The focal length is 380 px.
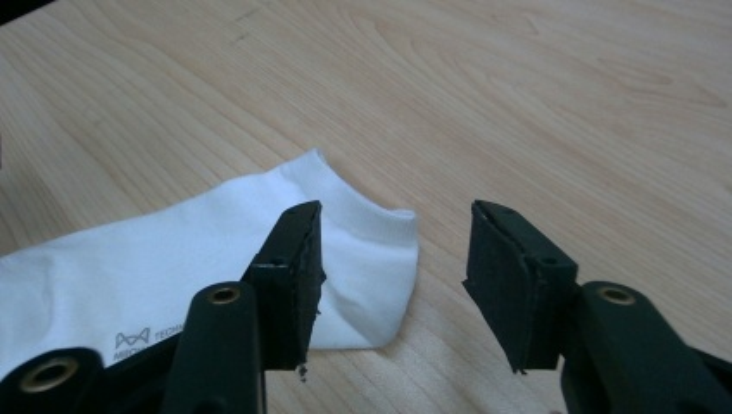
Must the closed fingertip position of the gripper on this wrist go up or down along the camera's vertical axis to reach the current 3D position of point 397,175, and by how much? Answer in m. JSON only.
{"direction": "up", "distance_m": 0.021}

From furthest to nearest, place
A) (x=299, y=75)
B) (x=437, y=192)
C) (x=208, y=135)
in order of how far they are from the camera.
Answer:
(x=299, y=75)
(x=208, y=135)
(x=437, y=192)

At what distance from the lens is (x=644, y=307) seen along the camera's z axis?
6.3 centimetres

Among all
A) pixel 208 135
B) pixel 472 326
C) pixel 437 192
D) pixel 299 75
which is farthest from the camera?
pixel 299 75

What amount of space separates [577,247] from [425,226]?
60 mm

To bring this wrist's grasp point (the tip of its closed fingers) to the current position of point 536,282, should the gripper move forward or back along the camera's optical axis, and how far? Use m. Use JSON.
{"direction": "back", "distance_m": 0.042}

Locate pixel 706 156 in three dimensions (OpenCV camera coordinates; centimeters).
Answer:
(15.1, -2.2, 16.5)

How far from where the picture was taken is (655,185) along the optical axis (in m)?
0.159

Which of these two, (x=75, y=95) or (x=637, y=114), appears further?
(x=75, y=95)

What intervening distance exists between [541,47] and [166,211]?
0.219 meters

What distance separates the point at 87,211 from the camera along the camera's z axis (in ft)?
0.586

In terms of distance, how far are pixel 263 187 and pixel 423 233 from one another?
73 millimetres

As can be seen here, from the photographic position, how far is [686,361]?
5.2 centimetres

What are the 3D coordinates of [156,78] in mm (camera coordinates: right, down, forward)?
(-129, -79, 231)

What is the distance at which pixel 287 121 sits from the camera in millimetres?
199

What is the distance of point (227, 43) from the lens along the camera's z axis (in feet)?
0.800

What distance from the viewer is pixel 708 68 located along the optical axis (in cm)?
19.5

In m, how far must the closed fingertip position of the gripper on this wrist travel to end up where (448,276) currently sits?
0.045

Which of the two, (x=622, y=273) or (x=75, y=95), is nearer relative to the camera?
(x=622, y=273)

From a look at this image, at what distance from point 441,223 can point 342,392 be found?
0.076m

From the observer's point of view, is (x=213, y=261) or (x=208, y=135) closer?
(x=213, y=261)

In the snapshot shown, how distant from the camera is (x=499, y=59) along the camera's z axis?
0.212 meters

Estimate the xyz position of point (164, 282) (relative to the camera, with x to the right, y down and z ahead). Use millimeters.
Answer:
(-81, 30, 151)

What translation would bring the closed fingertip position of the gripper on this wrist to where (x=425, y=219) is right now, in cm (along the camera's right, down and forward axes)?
(1.7, -0.1, 4.7)

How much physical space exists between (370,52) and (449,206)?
11.7cm

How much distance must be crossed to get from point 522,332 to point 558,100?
0.510 ft

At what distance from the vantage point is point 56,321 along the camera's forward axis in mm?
139
